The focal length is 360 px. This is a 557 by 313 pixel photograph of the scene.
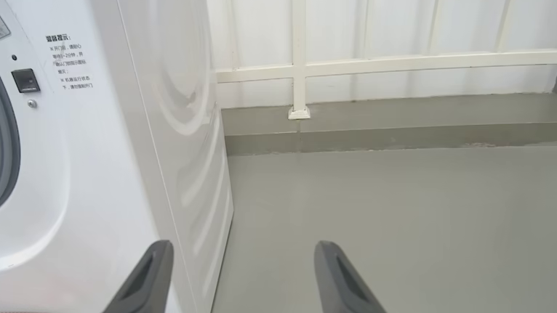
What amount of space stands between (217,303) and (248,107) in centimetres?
74.3

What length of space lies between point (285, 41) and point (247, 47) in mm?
113

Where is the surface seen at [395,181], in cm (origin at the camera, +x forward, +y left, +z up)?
(95.7, -29.8, -6.7)

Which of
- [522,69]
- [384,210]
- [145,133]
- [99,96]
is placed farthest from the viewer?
[522,69]

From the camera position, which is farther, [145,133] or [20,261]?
[20,261]

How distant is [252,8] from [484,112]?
74.8 cm

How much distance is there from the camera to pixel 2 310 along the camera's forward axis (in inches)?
18.25

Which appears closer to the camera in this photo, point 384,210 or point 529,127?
point 384,210

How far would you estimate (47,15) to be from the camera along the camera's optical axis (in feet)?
0.898

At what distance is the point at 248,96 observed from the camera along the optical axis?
1190 millimetres

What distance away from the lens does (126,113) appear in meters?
0.323

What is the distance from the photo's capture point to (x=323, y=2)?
1062 mm

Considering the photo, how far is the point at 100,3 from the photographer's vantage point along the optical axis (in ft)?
0.944

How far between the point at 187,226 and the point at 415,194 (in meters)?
0.614

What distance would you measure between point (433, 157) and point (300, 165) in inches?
14.52

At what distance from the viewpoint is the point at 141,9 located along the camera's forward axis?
36.1 centimetres

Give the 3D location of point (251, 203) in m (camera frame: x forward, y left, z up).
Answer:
(0.904, 0.070, -0.120)

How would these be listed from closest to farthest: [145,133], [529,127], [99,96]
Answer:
[99,96]
[145,133]
[529,127]

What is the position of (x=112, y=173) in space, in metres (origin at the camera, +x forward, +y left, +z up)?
(0.341, 0.167, -0.017)

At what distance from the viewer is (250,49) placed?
110.3cm

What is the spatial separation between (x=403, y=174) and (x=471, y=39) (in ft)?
1.514

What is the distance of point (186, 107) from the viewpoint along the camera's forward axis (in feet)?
1.630

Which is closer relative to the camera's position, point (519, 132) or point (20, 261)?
point (20, 261)
